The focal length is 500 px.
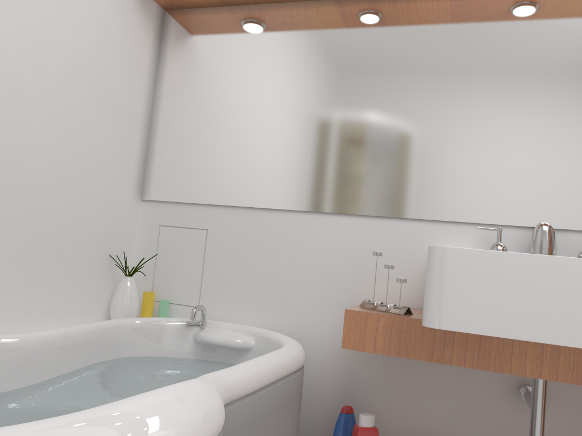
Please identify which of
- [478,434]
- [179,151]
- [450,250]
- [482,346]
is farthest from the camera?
[179,151]

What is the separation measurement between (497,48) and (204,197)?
1293 mm

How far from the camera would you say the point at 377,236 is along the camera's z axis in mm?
1935

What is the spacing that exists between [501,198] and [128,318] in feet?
4.94

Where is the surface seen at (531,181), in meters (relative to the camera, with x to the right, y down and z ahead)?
(0.85, -0.13, 1.78)

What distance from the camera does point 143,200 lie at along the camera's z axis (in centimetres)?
227

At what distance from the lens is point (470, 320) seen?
4.25 feet

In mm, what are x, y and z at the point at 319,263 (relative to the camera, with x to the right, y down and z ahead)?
(111, 181, 1993)

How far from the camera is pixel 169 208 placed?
2224 mm

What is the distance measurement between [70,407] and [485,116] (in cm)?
163

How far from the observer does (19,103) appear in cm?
161

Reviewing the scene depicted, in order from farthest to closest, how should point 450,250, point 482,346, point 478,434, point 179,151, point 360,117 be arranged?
point 179,151
point 360,117
point 478,434
point 482,346
point 450,250

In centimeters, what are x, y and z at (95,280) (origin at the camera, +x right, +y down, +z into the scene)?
(-78, 25, 201)

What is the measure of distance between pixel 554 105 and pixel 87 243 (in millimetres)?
1798

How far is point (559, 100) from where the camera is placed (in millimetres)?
1782

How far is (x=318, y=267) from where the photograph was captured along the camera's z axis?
6.53ft

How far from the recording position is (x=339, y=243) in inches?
77.8

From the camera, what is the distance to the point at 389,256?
1914 millimetres

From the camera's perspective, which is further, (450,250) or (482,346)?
(482,346)

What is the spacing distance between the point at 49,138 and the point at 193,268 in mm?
767

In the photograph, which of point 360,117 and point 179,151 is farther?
point 179,151

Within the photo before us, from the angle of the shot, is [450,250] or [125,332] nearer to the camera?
[450,250]

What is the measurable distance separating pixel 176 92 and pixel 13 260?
1.02m
